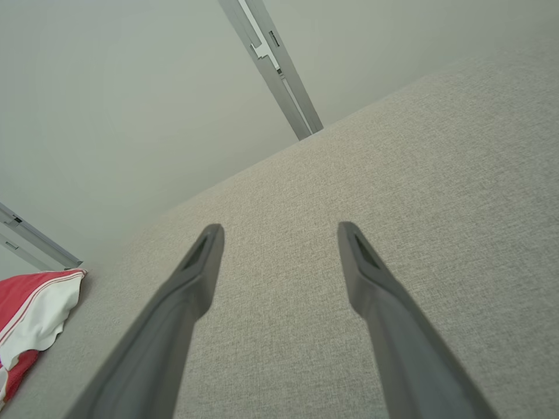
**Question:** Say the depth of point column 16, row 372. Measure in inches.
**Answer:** Somewhere near 14.5 inches.

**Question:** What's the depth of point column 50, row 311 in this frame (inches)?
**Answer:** 16.4 inches, roughly.

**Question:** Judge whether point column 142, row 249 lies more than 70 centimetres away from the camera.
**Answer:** no

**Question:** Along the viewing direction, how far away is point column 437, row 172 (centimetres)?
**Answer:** It's about 25.7 centimetres away.

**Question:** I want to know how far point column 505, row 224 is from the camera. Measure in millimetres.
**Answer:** 196 millimetres.

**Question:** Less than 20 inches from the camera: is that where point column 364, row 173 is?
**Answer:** yes

